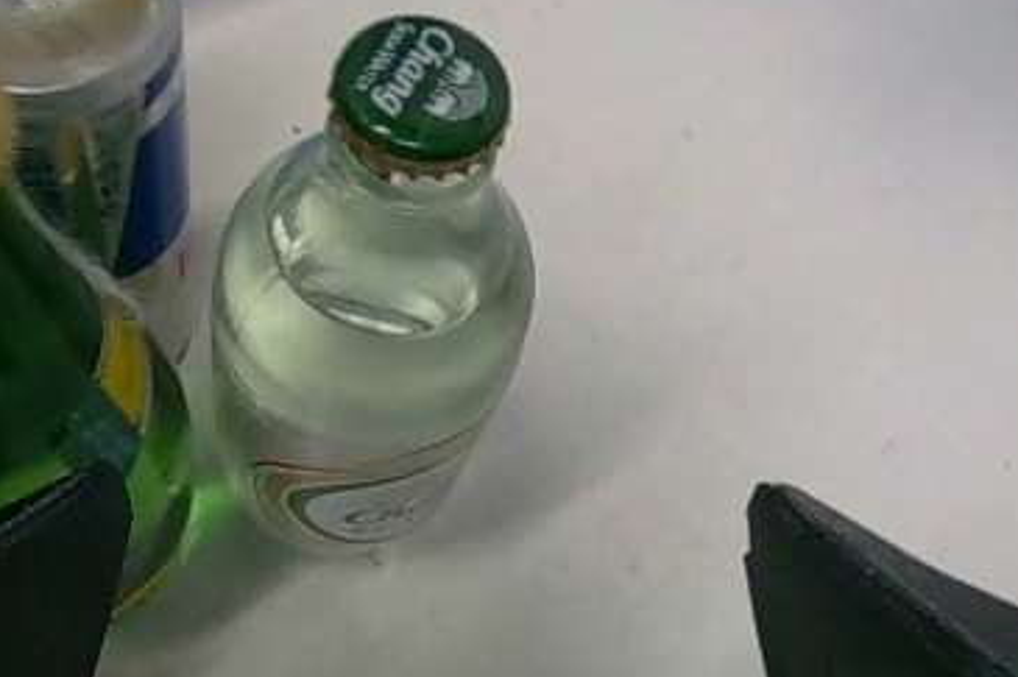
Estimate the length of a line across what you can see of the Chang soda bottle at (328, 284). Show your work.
Actual size ≈ 6.1 cm
Edges: (216, 284), (534, 284)
Size in pixels = 534 - 216 = 318 px
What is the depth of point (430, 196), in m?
0.171
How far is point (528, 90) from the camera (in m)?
0.383
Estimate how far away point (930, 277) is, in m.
0.386
